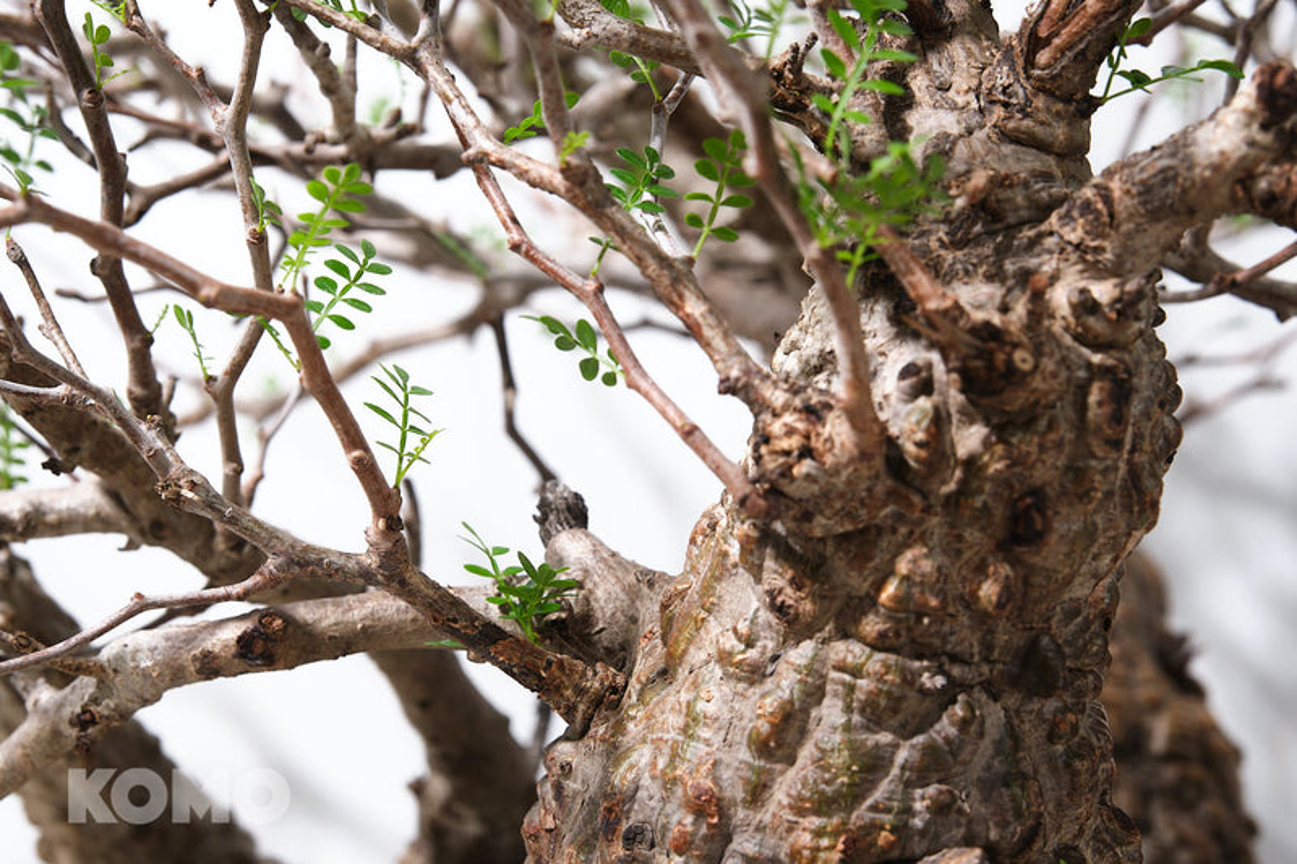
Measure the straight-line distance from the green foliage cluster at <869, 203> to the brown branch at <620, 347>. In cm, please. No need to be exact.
roughly 7 cm
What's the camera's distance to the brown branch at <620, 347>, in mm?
Around 369 mm.
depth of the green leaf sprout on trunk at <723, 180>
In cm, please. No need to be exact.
Somewhere near 36 cm.
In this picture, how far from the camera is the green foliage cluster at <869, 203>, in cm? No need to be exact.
Around 34 cm.
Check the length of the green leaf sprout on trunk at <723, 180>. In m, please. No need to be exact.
Around 0.03 m, longest side.
